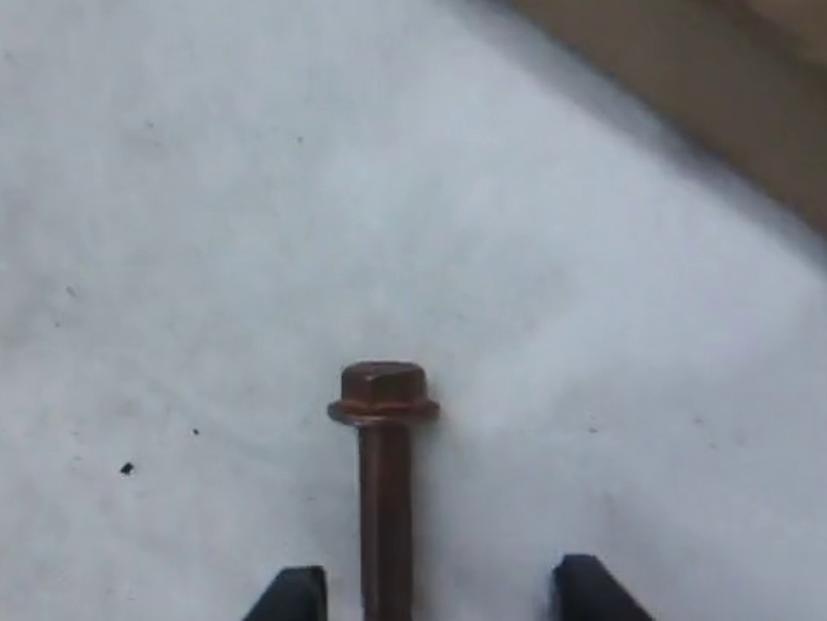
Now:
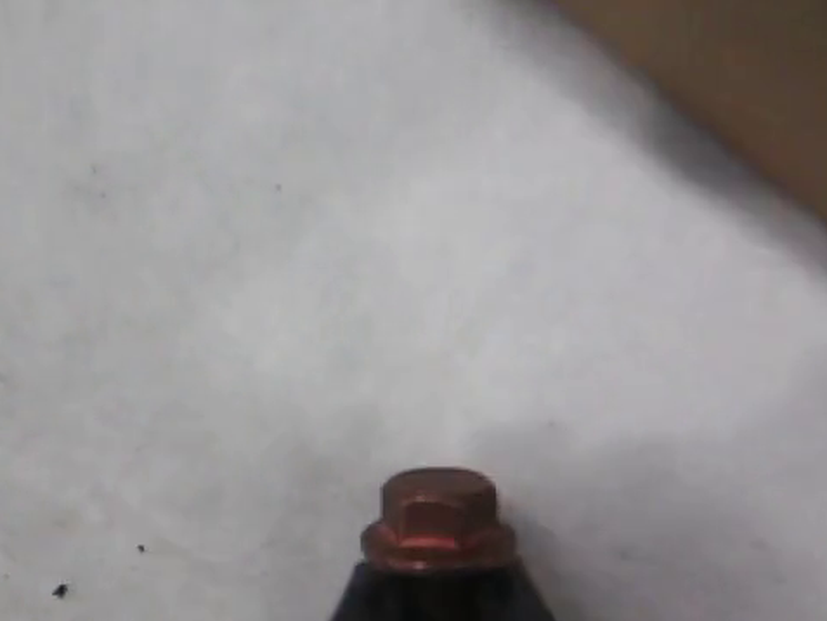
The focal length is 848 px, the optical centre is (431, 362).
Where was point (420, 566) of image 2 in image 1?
moved
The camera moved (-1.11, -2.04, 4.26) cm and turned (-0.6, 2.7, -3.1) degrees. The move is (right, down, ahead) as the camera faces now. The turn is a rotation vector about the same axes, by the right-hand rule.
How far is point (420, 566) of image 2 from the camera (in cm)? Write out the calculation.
Match in image 1: it moved, so can't triangulate
Estimated depth ≈ 9.9 cm
